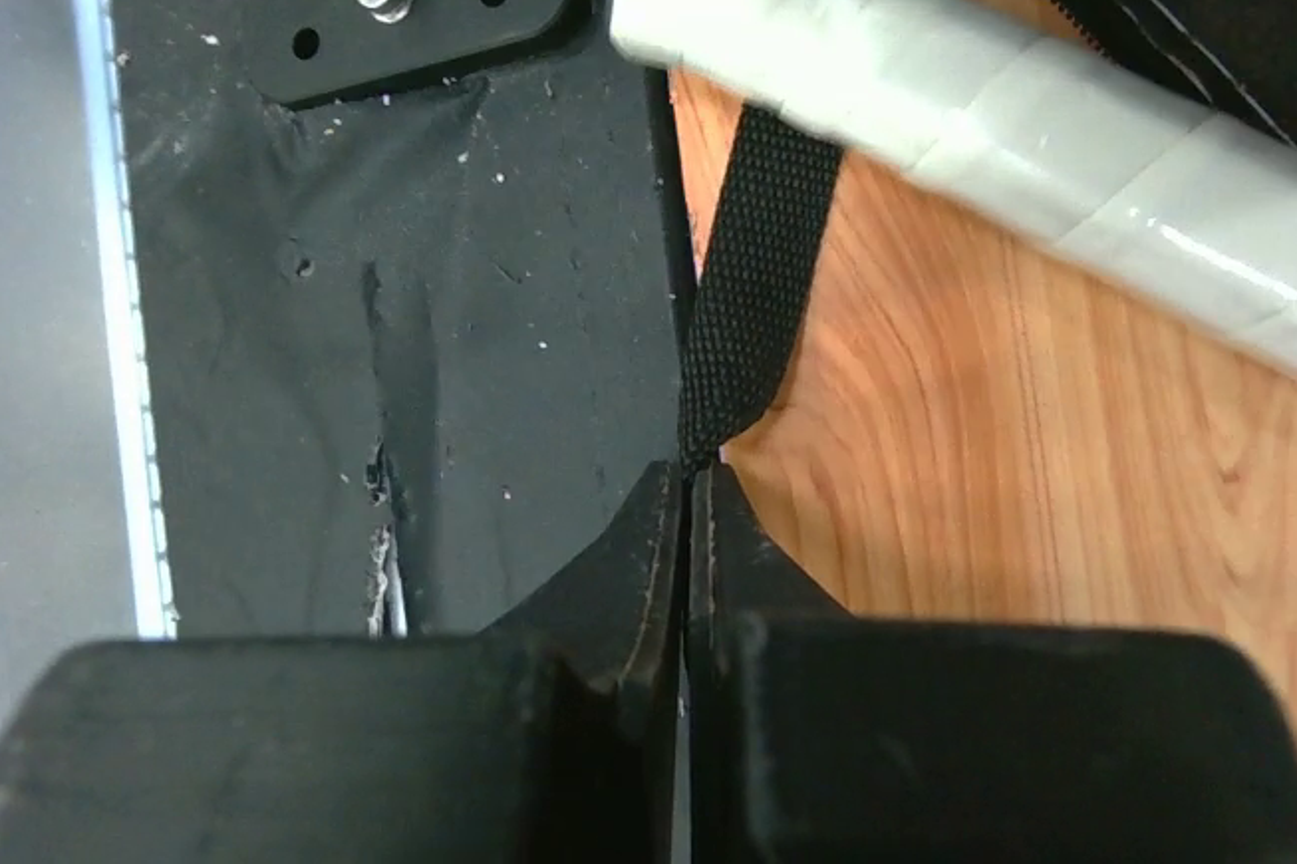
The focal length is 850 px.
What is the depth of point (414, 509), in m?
0.165
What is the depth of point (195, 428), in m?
0.179
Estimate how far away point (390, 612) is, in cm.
16.6
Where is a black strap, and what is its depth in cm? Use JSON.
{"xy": [783, 163], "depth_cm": 14.6}
